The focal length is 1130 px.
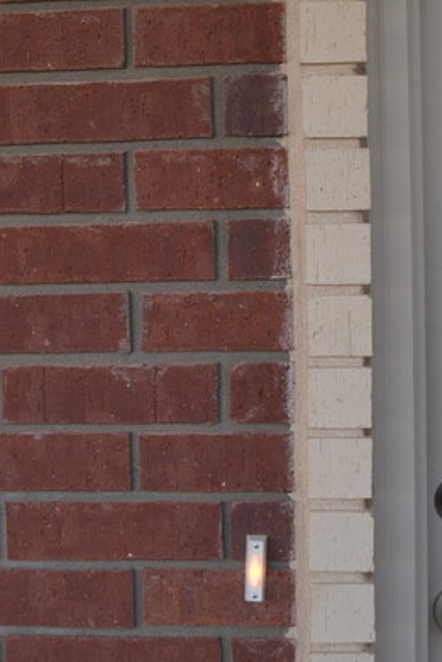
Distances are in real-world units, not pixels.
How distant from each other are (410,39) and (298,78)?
8.9 inches

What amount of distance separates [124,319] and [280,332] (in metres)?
0.25

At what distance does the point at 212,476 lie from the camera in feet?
5.97

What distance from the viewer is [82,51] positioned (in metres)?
1.75

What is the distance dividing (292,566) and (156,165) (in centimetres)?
67

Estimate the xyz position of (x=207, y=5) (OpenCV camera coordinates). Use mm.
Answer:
(-21, -509, 1727)

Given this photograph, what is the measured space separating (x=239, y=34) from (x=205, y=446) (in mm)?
651

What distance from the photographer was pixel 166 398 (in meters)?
1.81

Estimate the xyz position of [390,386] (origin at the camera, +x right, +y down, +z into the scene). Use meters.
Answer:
(0.27, 0.09, 1.86)

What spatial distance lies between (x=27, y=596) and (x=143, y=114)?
2.63 feet

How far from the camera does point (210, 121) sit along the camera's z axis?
175cm

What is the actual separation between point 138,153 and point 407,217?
17.6 inches

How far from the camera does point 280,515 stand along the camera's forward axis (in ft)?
5.99

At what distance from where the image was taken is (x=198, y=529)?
1830mm

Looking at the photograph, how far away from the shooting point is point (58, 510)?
184cm

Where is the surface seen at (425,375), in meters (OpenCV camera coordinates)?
(0.34, 0.07, 1.94)

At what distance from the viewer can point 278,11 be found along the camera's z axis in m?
1.72

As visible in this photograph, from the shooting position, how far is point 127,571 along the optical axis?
1.84 metres
